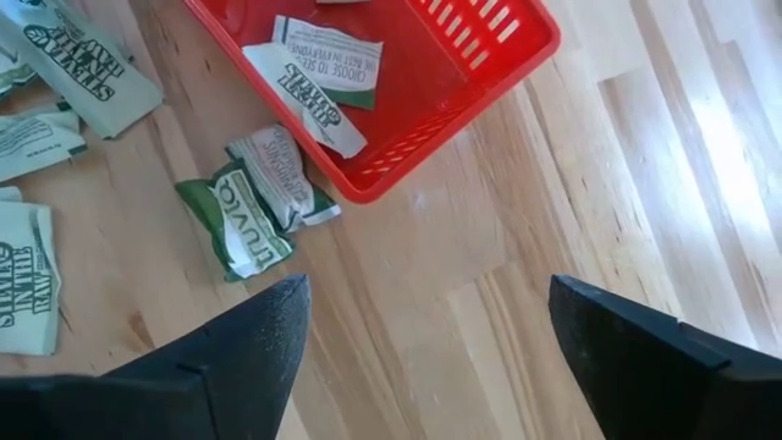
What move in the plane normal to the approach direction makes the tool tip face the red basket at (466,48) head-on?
Right 0.9 in, up 2.7 in.
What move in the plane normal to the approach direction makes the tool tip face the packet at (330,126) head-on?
Left 1.6 in, up 1.3 in.
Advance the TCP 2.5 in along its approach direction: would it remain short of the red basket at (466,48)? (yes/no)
Yes.
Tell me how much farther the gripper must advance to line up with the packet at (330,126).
3.5 in.
